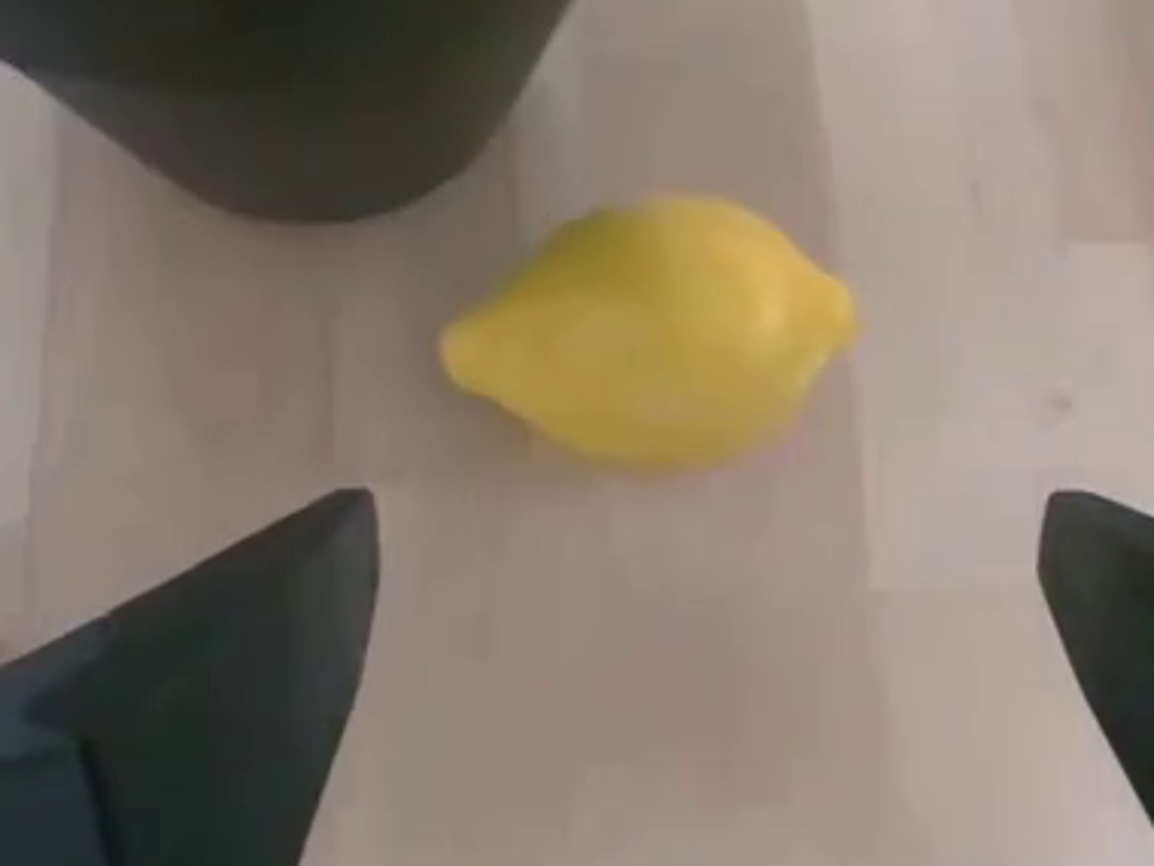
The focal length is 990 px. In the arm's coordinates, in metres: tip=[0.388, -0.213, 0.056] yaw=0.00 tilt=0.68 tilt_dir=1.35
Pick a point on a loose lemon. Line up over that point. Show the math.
Loose lemon: pixel (657, 329)
Where the gripper would land: (588, 601)
Gap right in the picture ≈ 0.004 m
Gap up in the picture ≈ 0.038 m
Picture right, in the arm's axes = (cos(yaw), sin(yaw)) = (cos(0.00), sin(0.00)) = (1.000, 0.000)
Picture up, in the arm's axes = (-sin(yaw), cos(yaw)) = (0.000, 1.000)
Move = gap right · picture right + gap up · picture up = 0.004 · (1.000, 0.000) + 0.038 · (0.000, 1.000) = (0.004, 0.038) m
Goal = tip + move = (0.388, -0.213) + (0.004, 0.038) = (0.392, -0.175) m
Distance to move = √(0.004² + 0.038²) = 0.038 m
Lined up before the move (within 0.02 m)? 0.038 ≥ 0.02, so no
